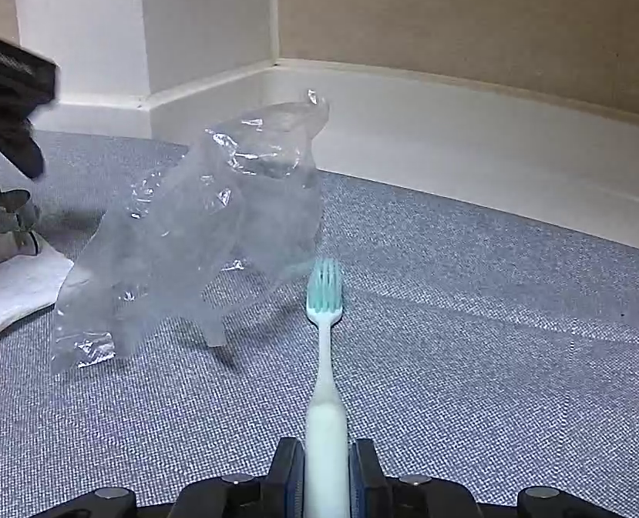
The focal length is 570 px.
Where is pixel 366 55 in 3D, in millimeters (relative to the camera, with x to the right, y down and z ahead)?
(36, -162, 436)

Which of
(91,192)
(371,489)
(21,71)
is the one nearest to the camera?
(371,489)

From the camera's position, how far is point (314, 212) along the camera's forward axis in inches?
11.11

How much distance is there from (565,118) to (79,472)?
0.36 m

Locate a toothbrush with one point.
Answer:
[324,388]

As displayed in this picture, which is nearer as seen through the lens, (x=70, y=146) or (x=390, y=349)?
(x=390, y=349)

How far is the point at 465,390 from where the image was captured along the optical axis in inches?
7.43

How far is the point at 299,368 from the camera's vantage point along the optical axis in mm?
201

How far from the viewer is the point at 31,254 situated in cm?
27.3

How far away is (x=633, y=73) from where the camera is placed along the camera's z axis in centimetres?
33.9

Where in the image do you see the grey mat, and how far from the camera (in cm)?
[526, 342], 21.0 cm

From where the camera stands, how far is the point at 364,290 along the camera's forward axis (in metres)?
0.24

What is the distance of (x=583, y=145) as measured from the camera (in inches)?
14.40

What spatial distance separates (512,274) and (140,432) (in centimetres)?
17.1

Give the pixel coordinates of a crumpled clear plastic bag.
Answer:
[210, 234]

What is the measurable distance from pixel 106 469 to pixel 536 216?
343 mm

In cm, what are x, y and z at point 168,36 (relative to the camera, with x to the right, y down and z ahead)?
(-10.4, -15.6, 36.9)

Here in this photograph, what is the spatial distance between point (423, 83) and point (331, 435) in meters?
0.34

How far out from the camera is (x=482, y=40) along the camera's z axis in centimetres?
38.6

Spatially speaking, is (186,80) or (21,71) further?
(186,80)
